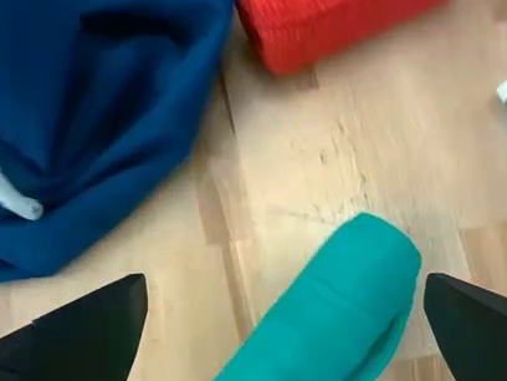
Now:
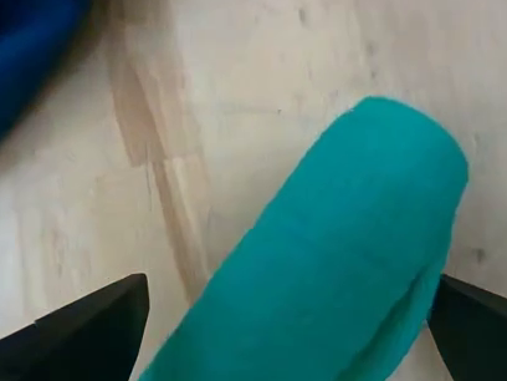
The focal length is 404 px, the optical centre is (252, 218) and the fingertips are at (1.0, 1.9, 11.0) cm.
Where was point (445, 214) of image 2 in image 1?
[409, 285]
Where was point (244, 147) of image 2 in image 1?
[282, 236]
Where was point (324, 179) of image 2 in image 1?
[335, 259]
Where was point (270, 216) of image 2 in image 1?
[300, 281]
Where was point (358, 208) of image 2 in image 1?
[355, 278]
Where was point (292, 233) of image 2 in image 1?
[315, 291]
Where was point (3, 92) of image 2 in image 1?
[135, 194]
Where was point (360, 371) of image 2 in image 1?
[356, 378]
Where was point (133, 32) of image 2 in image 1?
[213, 161]
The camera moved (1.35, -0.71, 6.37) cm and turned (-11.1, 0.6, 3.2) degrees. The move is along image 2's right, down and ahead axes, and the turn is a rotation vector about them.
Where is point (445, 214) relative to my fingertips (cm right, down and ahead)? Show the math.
In image 1: (409, 285)
Lens distortion: small
Without the rotation = (409, 285) rotated by (11.1, -0.6, -3.2) degrees = (404, 197)
Disparity in x = 404 − 445 = -41 px
Pixels from centre = 404 − 252 = 152 px
Depth = (focal length × move right − pixels from centre × move ahead) / disparity = (404 × 1.35 − 152 × 6.37) / (-41) = (545.4 − 968.24) / (-41) = -422.84 / (-41) = 10.3 cm
Right of the camera = (x − centre x) × depth / focal length = (445 − 252) × 10.3 / 404 = 4.9 cm
Down from the camera = (y − centre y) × depth / focal length = (214 − 218) × 10.3 / 404 = -0.1 cm
From the fingertips = (right, down, depth) − fingertips = (4.9, -0.1, 10.3) − (1.0, 1.9, 11.0) = (3.9, -2.0, -0.7) cm
Between the fingers? no
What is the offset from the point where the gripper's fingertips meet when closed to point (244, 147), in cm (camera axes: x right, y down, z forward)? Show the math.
In image 1: (282, 236)
Lens distortion: small
Without the rotation = (282, 236) rotated by (11.1, -0.6, -3.2) degrees = (277, 156)
Disparity in x = 277 − 244 = 33 px
Pixels from centre = 277 − 252 = 25 px
Depth = (focal length × move right − pixels from centre × move ahead) / disparity = (404 × 1.35 − 25 × 6.37) / 33 = (545.4 − 159.25) / 33 = 386.15 / 33 = 11.7 cm
Right of the camera = (x − centre x) × depth / focal length = (244 − 252) × 11.7 / 404 = -0.2 cm
Down from the camera = (y − centre y) × depth / focal length = (147 − 218) × 11.7 / 404 = -2.1 cm
From the fingertips = (right, down, depth) − fingertips = (-0.2, -2.1, 11.7) − (1.0, 1.9, 11.0) = (-1.2, -4.0, 0.7) cm
Between the fingers? no
